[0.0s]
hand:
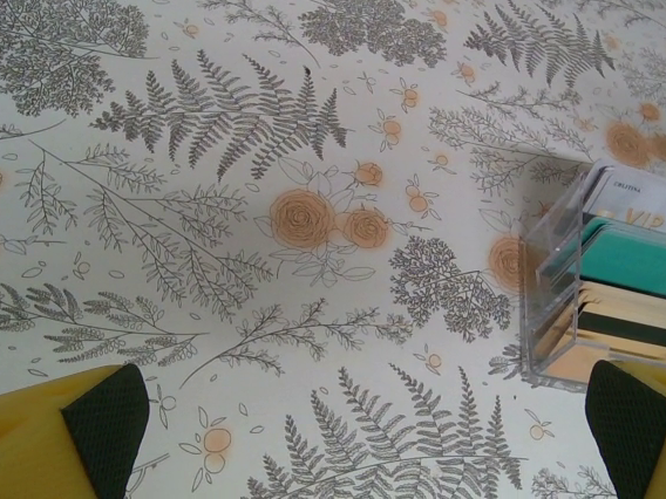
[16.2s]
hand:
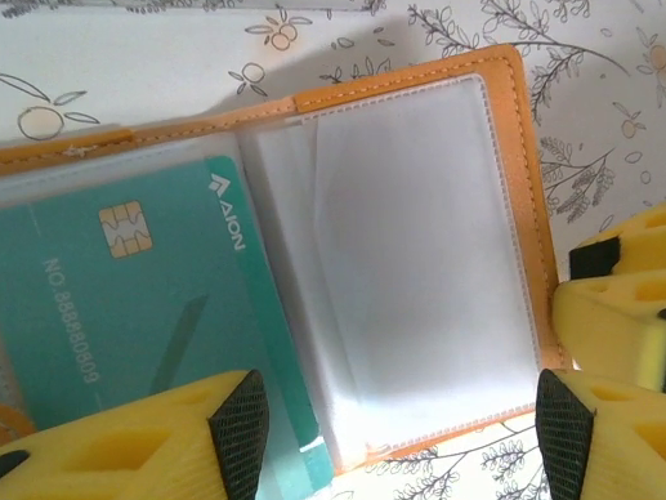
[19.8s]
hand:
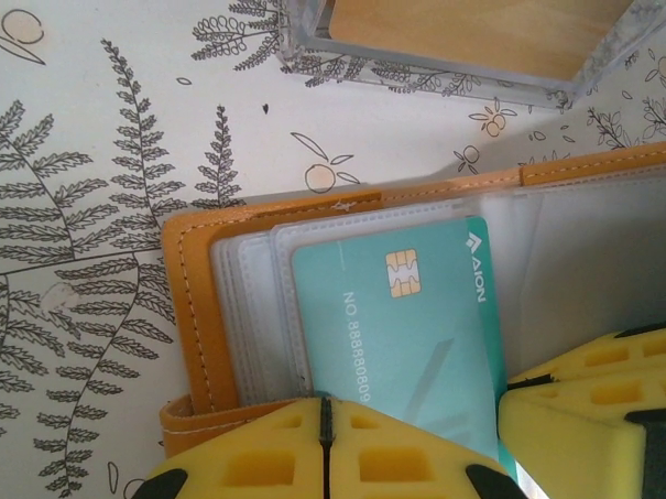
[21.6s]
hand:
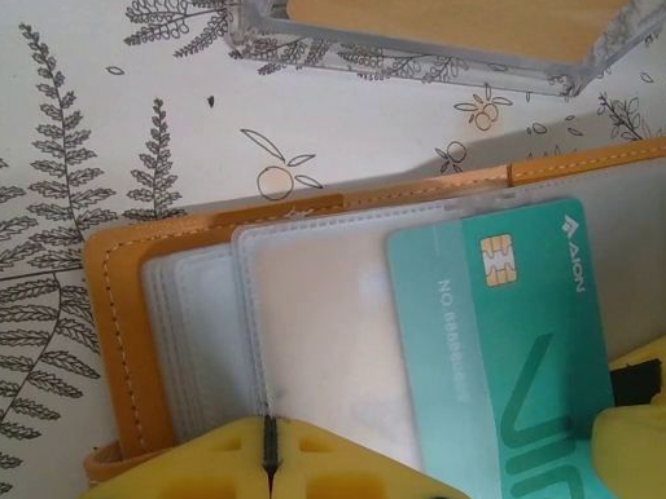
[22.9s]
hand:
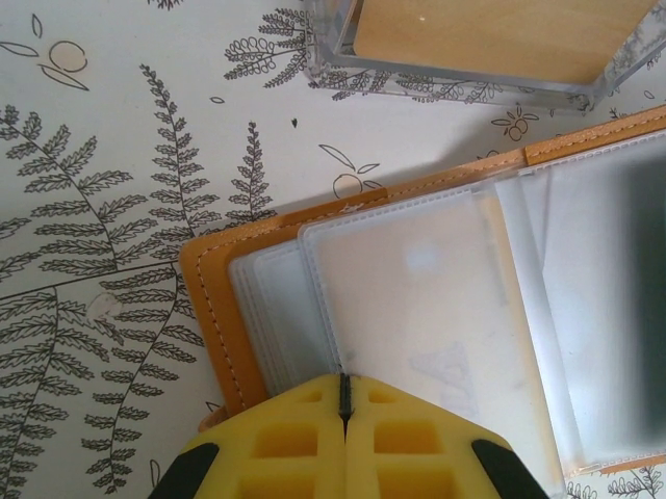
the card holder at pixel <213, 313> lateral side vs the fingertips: left
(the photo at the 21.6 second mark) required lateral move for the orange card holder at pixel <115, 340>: left
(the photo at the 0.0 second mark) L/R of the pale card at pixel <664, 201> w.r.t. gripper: right
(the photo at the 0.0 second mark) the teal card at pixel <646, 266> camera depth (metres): 0.27
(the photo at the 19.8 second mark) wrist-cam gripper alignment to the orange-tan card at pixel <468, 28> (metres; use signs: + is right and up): [0.04, 0.08]
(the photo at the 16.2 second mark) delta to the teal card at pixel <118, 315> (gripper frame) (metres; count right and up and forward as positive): [-0.06, 0.01, 0.02]
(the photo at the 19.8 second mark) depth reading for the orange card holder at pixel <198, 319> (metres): 0.10
